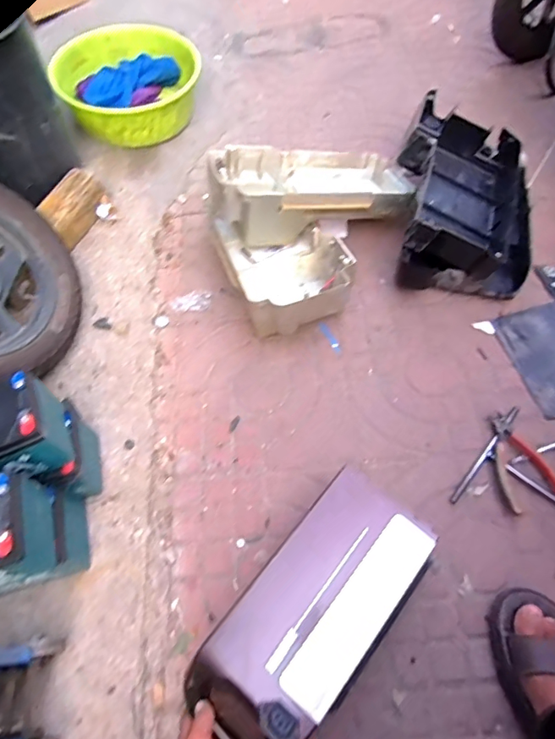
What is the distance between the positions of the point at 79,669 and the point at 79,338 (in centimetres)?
50.9

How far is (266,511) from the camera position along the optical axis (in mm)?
724

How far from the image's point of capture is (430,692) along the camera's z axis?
60.4 centimetres

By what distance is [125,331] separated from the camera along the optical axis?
870 mm

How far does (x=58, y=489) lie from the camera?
639mm

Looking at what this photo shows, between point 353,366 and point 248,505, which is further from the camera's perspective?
point 353,366

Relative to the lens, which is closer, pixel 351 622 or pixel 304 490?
pixel 351 622

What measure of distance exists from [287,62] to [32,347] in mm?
1095

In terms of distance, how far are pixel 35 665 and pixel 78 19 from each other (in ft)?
5.826

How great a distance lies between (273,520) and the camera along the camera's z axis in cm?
71.8

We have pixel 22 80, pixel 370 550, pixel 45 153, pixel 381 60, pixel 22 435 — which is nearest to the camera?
pixel 22 435

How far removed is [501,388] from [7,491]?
72.8cm

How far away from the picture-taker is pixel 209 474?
0.754 meters

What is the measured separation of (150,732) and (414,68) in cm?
146.1

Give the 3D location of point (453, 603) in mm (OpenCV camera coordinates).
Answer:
(236, 315, 645)

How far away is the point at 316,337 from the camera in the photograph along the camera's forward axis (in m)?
0.868

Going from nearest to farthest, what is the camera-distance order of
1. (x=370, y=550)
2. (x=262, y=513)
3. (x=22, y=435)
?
(x=22, y=435) → (x=370, y=550) → (x=262, y=513)

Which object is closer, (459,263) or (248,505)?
(248,505)

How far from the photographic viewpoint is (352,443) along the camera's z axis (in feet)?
2.521

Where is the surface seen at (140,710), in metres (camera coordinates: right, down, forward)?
(-0.170, 0.425, 0.597)

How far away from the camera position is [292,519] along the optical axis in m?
0.719

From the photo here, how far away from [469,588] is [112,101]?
4.046ft

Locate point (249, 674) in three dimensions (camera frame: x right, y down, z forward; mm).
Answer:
(-31, 335, 526)
